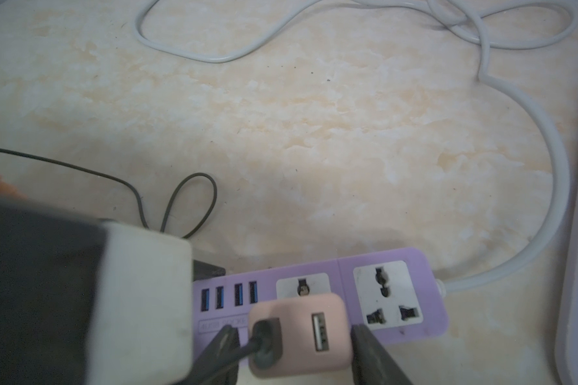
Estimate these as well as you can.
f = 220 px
The gap from the gripper tips to the power strip is around 5.9 cm.
The Euclidean distance from the gripper fingertips to the pale pink plug adapter is 1.8 cm.
